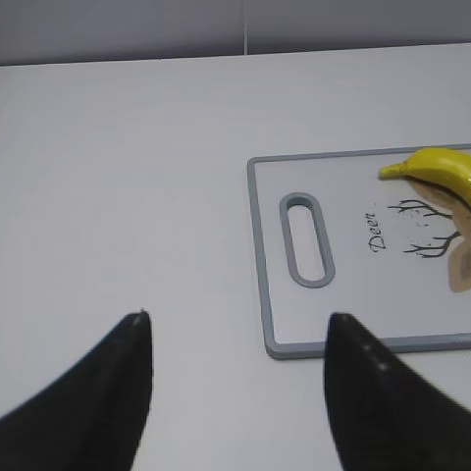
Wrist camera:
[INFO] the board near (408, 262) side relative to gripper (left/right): right
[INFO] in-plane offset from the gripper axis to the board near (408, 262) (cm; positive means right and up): [15.4, -11.0]
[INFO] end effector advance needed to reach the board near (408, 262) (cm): 28.7
